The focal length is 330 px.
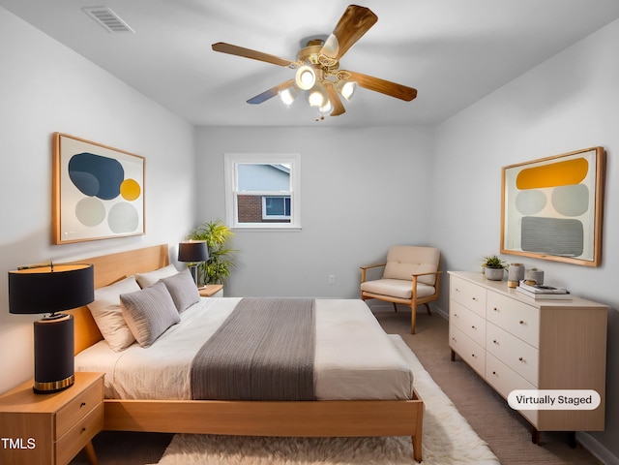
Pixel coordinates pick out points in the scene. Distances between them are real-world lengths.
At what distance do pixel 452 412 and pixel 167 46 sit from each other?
3363mm

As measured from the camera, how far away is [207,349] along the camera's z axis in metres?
2.16

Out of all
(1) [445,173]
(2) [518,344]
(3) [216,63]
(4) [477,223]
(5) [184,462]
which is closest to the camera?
(5) [184,462]

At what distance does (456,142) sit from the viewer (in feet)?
13.8

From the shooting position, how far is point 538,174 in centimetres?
271

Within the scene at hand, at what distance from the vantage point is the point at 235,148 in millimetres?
4805

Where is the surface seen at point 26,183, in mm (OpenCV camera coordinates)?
(-1726, -298, 2039)

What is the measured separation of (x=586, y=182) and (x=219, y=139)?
4.19 meters

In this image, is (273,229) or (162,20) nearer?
(162,20)

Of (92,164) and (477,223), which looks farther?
(477,223)

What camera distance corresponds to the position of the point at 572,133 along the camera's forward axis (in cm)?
240

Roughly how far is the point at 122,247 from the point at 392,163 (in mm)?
3605

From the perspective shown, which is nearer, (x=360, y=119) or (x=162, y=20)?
(x=162, y=20)

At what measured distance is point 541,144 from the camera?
272cm

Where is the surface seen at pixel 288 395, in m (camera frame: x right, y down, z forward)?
(-0.12, 0.96, 1.97)

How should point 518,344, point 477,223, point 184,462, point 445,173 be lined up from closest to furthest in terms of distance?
point 184,462
point 518,344
point 477,223
point 445,173

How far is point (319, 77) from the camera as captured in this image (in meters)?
2.37

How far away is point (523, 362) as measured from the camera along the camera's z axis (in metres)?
2.23

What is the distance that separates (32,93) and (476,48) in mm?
3033

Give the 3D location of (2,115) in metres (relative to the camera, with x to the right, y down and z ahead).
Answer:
(-1.74, -0.66, 1.89)

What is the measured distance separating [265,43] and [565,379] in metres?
2.98

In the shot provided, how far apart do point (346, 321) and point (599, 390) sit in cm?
164

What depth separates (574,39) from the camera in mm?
2322
